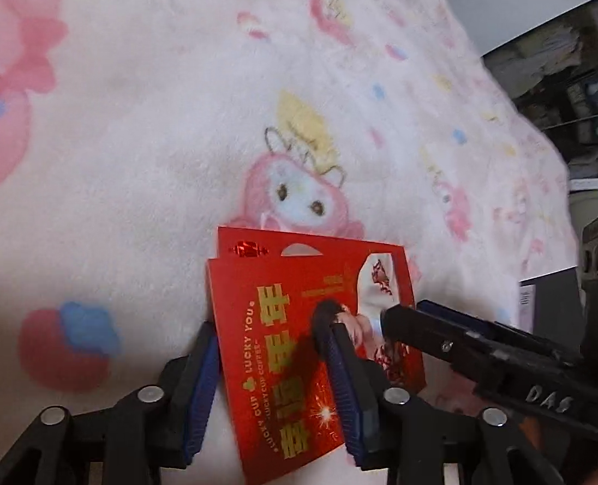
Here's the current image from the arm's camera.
- What's the distance between the spot at pixel (172, 164) and the spot at pixel (29, 226)?
1. 0.02m
2. 0.05m
- 2. 0.05m
- How far off is the spot at pixel (158, 69) from whoever took this picture?
1. 0.03m
2. 0.06m
3. 0.02m
4. 0.10m
- 4. 0.10m
- The spot at pixel (414, 293) — depth?
1. 0.18m
2. 0.10m
3. 0.05m
- 1. 0.18m
- the spot at pixel (172, 164) vs the spot at pixel (544, 199), which is further away
1. the spot at pixel (544, 199)
2. the spot at pixel (172, 164)
- 1. the spot at pixel (544, 199)
- Given the spot at pixel (29, 226) and the spot at pixel (317, 221), return the one closer to the camera.
1. the spot at pixel (29, 226)
2. the spot at pixel (317, 221)
- 1. the spot at pixel (29, 226)
- How far away does the spot at pixel (223, 472) sit from the point where this was shot?
1. 0.25m
2. 0.09m
3. 0.15m
- 2. 0.09m
